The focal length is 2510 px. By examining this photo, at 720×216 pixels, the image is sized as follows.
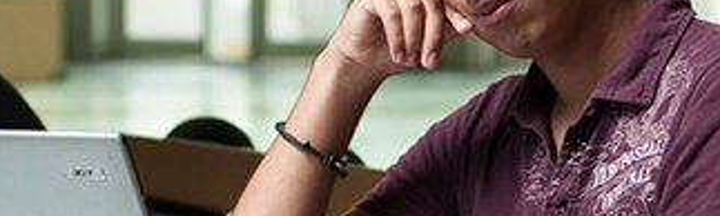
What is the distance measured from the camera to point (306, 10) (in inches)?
698

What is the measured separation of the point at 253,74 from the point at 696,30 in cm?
1402

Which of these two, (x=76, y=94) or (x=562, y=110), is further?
(x=76, y=94)

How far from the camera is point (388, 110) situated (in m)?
12.3

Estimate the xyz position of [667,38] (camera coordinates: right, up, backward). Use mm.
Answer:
(258, 58, -2099)

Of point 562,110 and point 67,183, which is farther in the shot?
point 562,110

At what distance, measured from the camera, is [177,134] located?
3.90 meters

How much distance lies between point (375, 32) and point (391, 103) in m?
10.6

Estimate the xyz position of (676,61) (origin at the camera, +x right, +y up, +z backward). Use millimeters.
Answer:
(262, 39, -2069)

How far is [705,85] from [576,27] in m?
0.18

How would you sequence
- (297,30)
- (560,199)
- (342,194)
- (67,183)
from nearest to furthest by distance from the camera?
1. (67,183)
2. (560,199)
3. (342,194)
4. (297,30)

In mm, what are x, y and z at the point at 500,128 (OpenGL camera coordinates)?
(128, -18, -2296)

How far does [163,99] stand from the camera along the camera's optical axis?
1382cm

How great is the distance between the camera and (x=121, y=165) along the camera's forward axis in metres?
1.72

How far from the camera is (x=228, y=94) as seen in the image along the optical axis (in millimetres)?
14025

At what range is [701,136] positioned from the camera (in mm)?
1946

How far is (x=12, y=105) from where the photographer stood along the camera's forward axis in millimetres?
3728

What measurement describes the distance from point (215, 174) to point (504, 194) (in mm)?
1278

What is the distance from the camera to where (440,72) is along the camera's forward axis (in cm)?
1634

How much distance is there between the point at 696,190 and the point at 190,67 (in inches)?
600

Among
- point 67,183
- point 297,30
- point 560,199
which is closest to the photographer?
point 67,183

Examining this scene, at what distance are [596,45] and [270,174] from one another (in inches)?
16.0

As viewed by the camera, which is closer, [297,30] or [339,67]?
[339,67]
